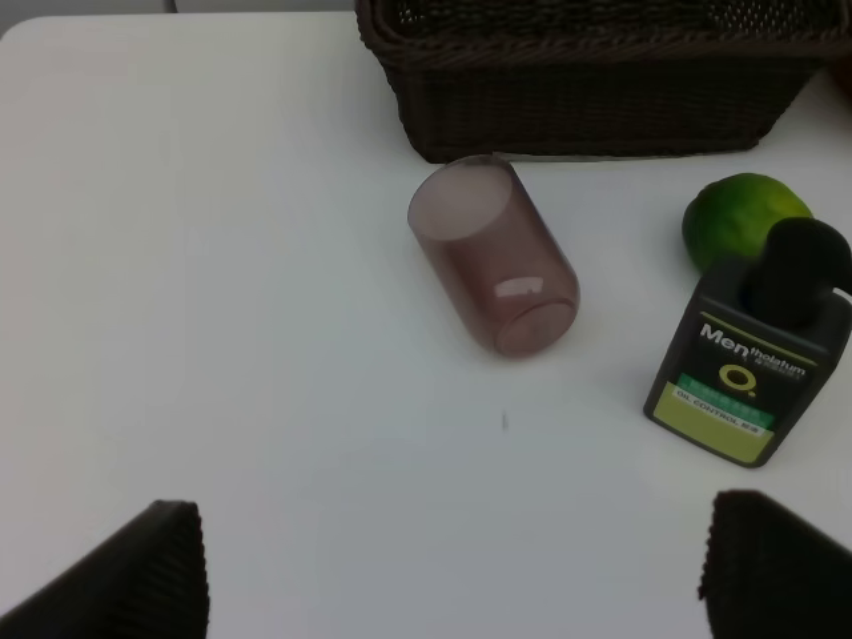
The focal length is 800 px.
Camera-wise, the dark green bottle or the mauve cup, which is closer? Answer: dark green bottle
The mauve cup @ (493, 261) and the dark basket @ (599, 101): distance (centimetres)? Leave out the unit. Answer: 14.6
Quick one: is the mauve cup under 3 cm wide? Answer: No.
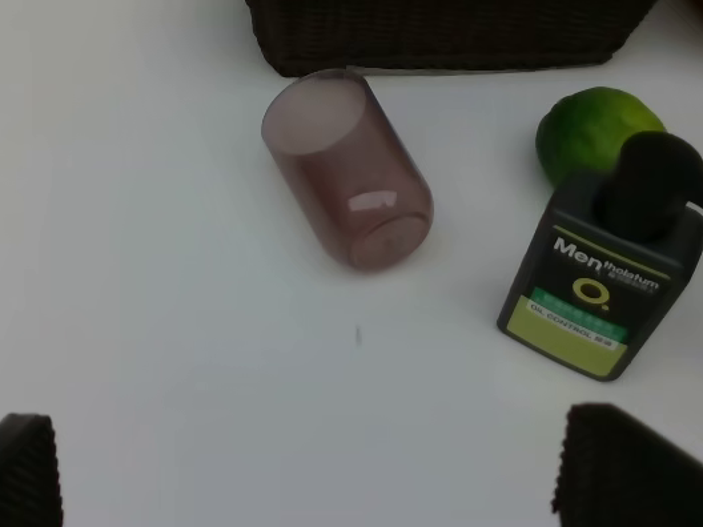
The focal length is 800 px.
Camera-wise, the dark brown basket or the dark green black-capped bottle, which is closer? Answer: dark green black-capped bottle
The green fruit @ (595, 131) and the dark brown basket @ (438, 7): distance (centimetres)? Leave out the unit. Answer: 11.7
